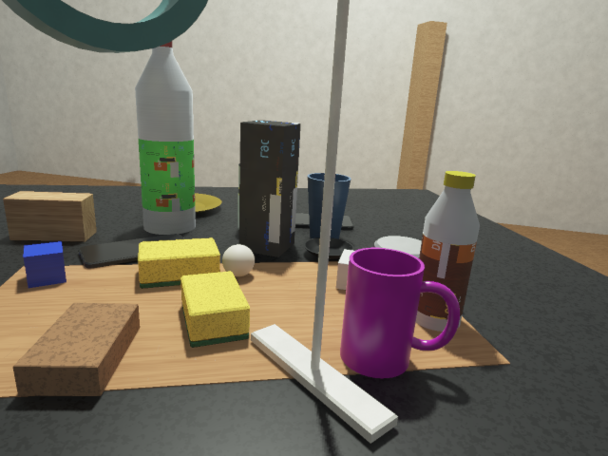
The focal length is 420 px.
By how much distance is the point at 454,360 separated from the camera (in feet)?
1.349

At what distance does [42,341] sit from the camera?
354 millimetres

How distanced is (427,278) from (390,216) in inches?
17.91

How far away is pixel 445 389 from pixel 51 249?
0.471 m

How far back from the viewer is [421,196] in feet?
3.606

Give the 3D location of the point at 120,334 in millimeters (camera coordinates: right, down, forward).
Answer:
(-164, 95, 375)

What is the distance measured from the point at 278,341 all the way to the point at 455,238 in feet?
0.673

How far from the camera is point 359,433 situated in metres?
0.312

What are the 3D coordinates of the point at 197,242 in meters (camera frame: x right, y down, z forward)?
(-0.144, 0.020, 0.568)

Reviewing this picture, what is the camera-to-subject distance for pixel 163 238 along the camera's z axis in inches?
26.01

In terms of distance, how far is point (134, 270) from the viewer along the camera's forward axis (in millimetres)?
564

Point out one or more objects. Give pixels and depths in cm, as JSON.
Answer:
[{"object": "box", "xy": [78, 351], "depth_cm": 34.5}, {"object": "bowl", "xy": [334, 247], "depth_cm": 68.0}, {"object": "bottle", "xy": [448, 248], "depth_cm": 43.3}]

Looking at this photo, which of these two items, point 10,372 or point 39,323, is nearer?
point 10,372

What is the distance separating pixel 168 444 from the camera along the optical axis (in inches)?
11.71

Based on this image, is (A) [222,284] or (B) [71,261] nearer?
(A) [222,284]

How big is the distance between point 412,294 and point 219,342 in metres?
0.192

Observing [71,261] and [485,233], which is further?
[485,233]

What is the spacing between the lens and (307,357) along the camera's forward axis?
1.252 feet
